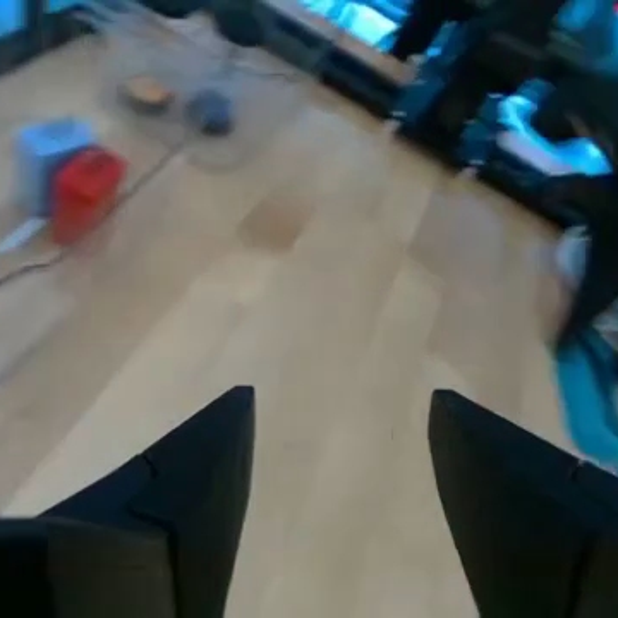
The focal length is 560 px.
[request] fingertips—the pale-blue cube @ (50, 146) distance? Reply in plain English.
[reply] Close to 32.7 centimeters.
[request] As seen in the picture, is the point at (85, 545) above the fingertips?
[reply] No.
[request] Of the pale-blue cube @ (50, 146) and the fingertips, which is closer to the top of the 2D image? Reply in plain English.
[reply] The pale-blue cube @ (50, 146) is nearer the top of the 2D image than the fingertips.
